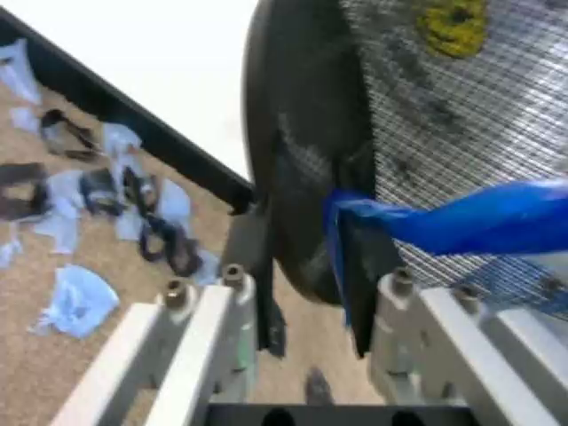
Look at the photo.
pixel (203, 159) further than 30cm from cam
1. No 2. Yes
2.
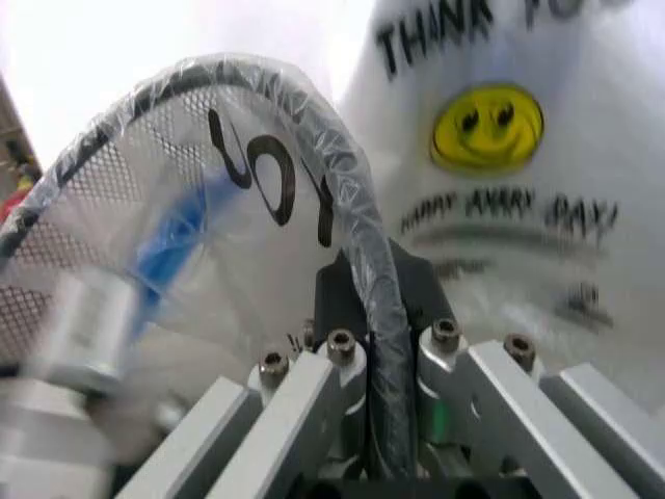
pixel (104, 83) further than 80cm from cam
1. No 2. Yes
1.
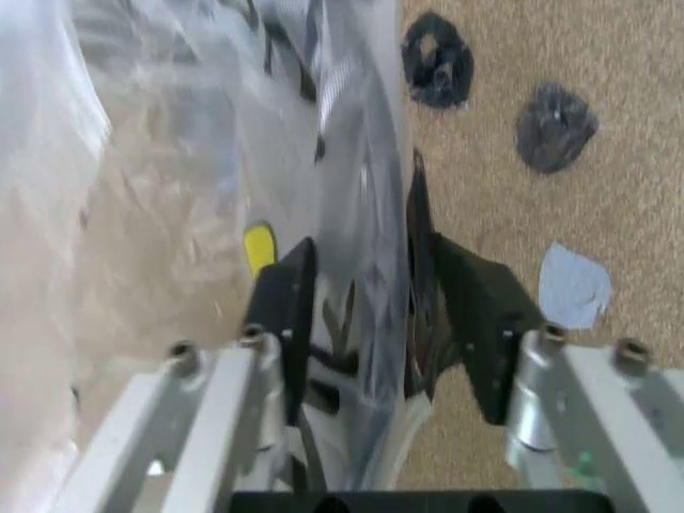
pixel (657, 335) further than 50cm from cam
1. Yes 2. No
2.
